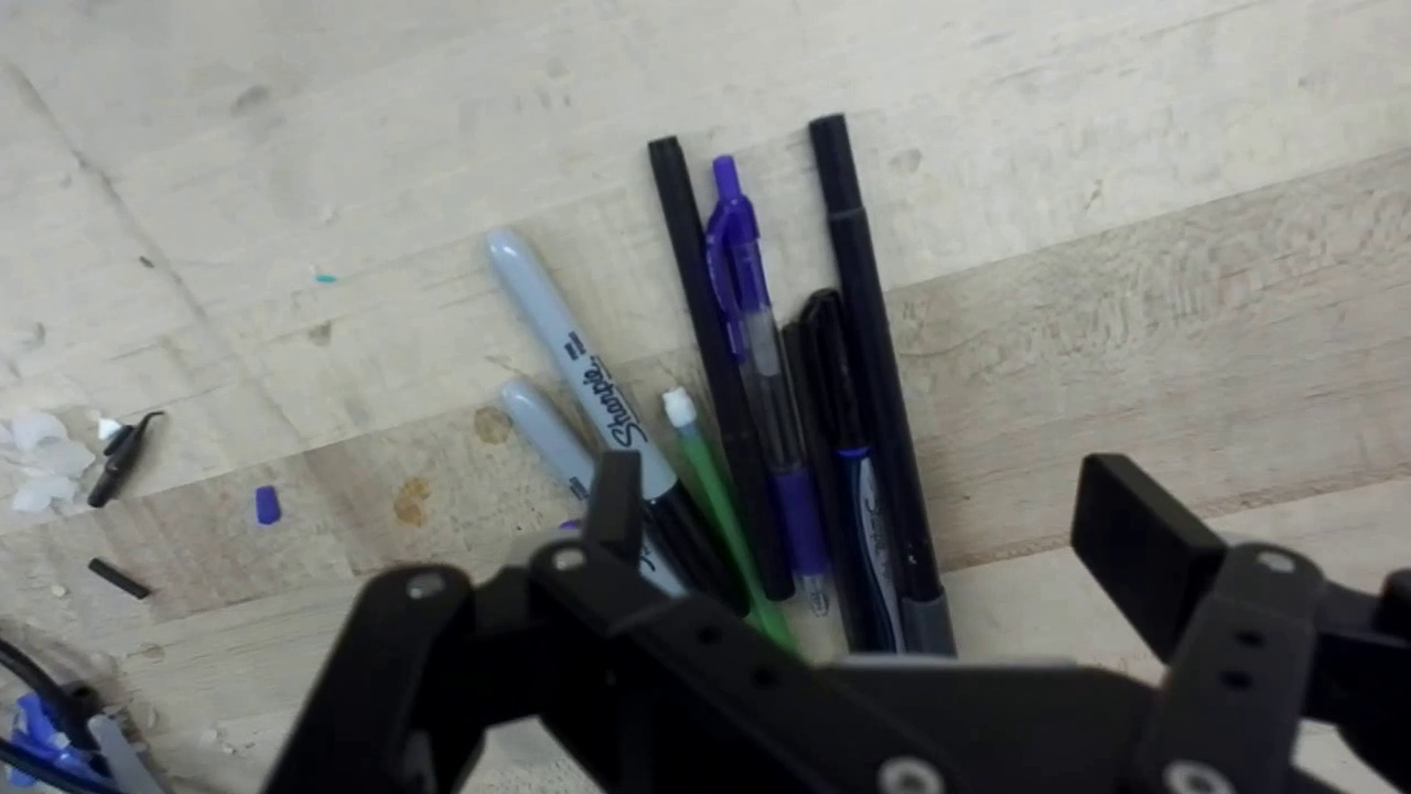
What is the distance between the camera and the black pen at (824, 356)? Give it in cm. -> 21.9 centimetres.
